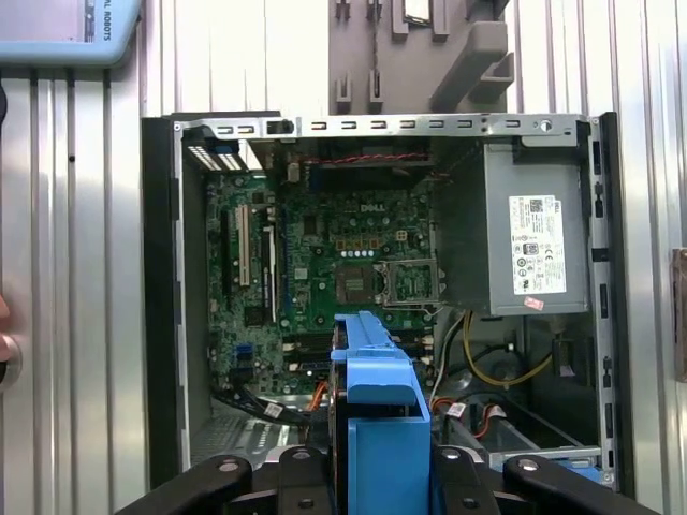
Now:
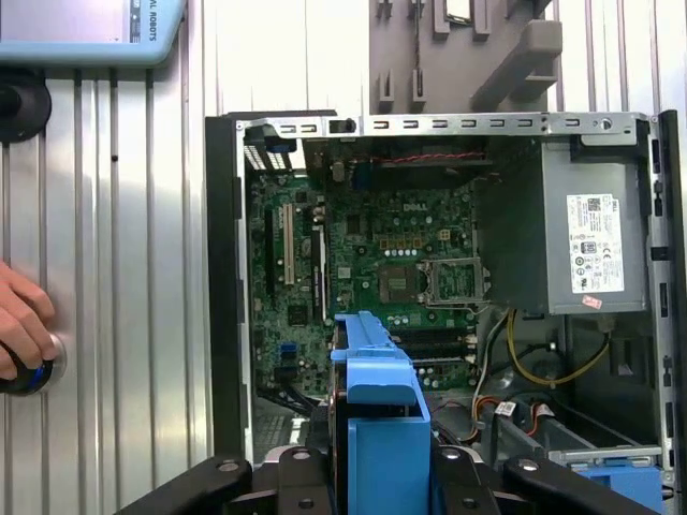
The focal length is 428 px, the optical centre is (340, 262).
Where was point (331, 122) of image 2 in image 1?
[269, 123]
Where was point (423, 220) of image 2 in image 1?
[380, 221]
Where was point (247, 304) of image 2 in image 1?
[184, 305]
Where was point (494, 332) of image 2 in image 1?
[451, 332]
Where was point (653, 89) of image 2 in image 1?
[612, 90]
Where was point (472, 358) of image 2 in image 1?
[429, 360]
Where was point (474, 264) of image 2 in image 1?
[431, 265]
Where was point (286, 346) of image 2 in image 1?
[241, 347]
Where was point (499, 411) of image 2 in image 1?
[451, 412]
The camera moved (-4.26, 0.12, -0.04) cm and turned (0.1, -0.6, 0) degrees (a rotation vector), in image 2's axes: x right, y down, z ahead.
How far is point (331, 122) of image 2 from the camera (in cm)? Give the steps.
In image 1: (269, 123)
Lens distortion: small
Corrected for the turn = (269, 123) rotated by (-0.1, 0.6, 0) degrees = (274, 124)
Shift in x = 274 - 331 = -57 px
Pixels from centre = 274 - 340 = -66 px
Depth = (focal length · move right - pixels from centre · move ahead) / shift = (428 · (-4.26) - (-66) · (-0.04)) / (-57) = (-1823.28 - 2.64) / (-57) = -1825.92 / (-57) = 32.0 cm
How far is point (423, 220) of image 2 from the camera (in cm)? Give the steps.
In image 1: (380, 221)
Lens distortion: small
Corrected for the turn = (380, 221) rotated by (-0.1, 0.6, 0) degrees = (385, 222)
Shift in x = 385 - 423 = -38 px
Pixels from centre = 385 - 340 = 45 px
Depth = (focal length · move right - pixels from centre · move ahead) / shift = (428 · (-4.26) - 45 · (-0.04)) / (-38) = (-1823.28 - (-1.8)) / (-38) = -1821.48 / (-38) = 47.9 cm
